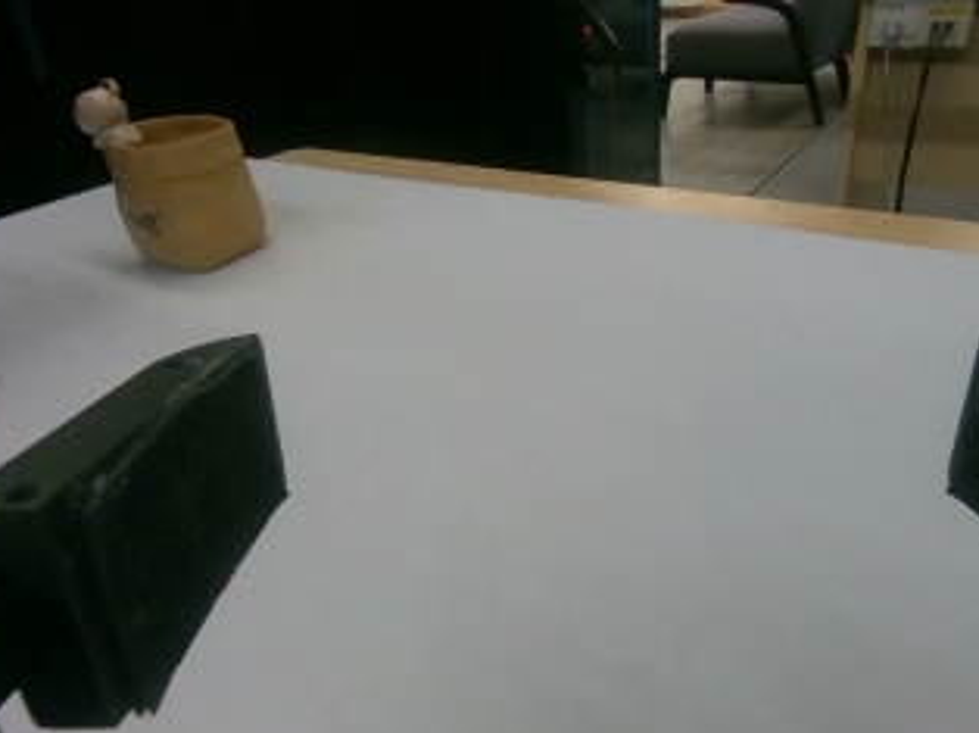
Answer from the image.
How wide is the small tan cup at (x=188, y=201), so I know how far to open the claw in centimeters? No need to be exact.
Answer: 8
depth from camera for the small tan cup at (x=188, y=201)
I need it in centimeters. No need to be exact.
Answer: 39
